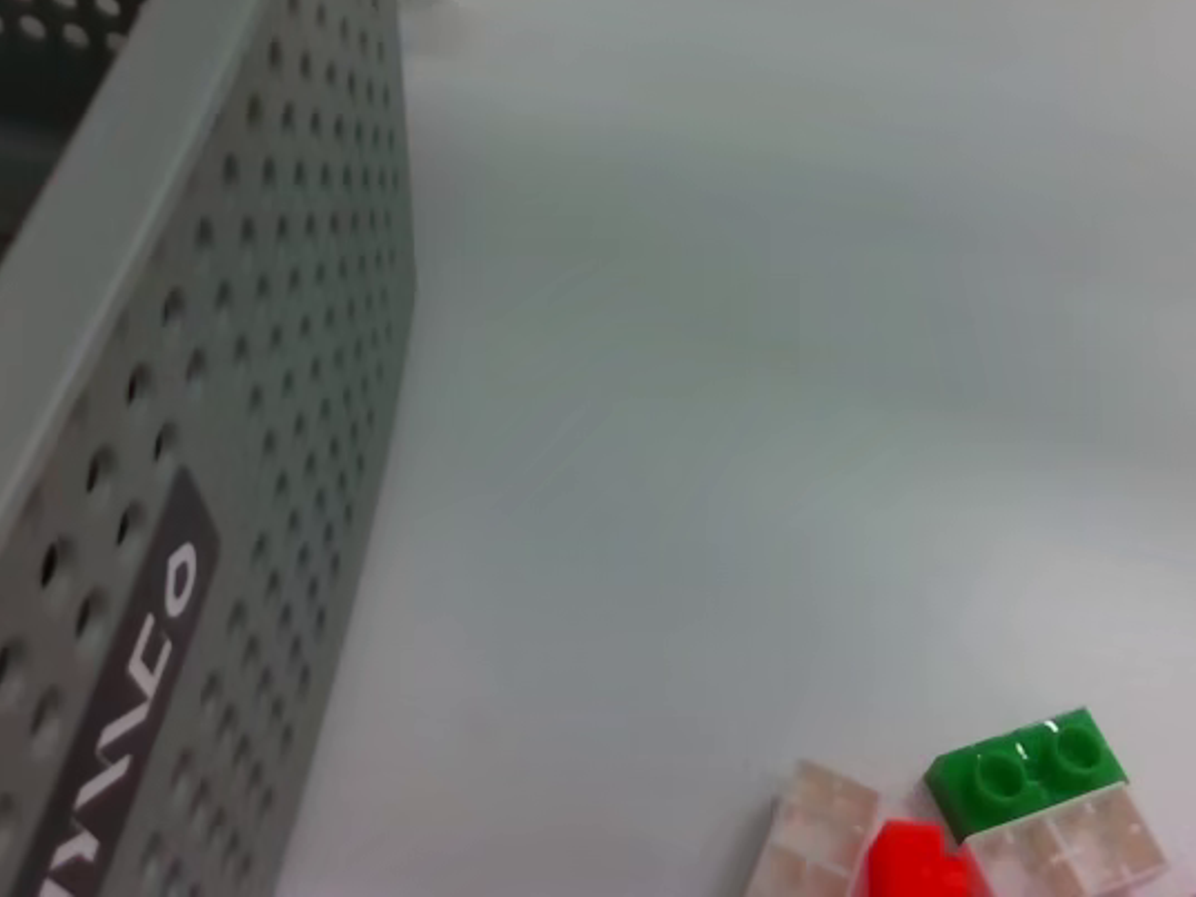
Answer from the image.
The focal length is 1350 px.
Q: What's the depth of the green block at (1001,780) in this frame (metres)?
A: 0.237 metres
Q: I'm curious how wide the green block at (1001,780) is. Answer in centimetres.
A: 1.4 centimetres
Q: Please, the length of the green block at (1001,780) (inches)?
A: 1.2 inches
